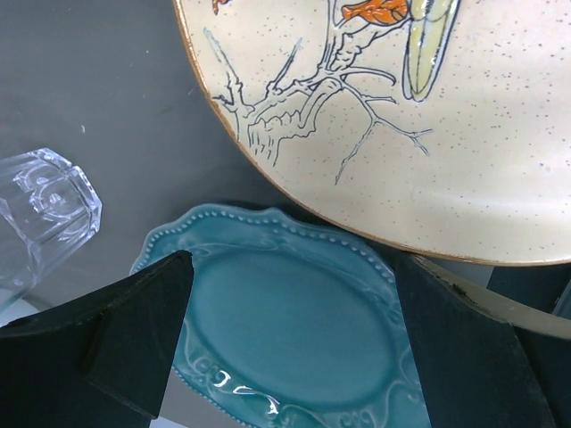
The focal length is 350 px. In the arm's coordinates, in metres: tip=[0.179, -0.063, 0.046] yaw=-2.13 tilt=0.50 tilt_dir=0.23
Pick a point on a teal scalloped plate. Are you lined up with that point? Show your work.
Teal scalloped plate: at (294, 339)
Going straight down, the gripper lands at: (302, 243)
Gap right in the image: about -0.011 m
Gap up in the image: about -0.086 m
Image right, in the arm's axes = (cos(yaw), sin(yaw)) = (cos(-2.13), sin(-2.13)) = (-0.531, -0.848)
Image up, in the arm's axes = (-sin(yaw), cos(yaw)) = (0.848, -0.531)
Move = gap right * image right + gap up * image up = -0.011 * (-0.531, -0.848) + (-0.086) * (0.848, -0.531) = (-0.067, 0.055) m
Target = tip + move = (0.179, -0.063) + (-0.067, 0.055) = (0.112, -0.008) m
Distance to move = sqrt((-0.067)^2 + 0.055^2) = 0.087 m
Lined up (within 0.02 m)? 0.087 >= 0.02, so no
